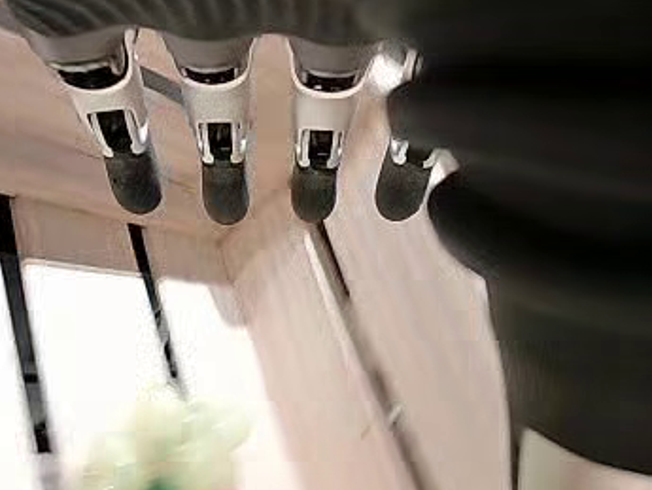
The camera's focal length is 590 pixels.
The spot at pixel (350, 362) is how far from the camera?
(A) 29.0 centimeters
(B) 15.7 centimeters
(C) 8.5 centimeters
A

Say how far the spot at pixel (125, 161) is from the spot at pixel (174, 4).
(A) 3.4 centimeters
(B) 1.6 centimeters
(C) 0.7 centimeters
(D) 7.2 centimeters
D

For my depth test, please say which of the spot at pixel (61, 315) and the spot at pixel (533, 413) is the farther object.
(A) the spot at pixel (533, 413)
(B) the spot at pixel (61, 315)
B

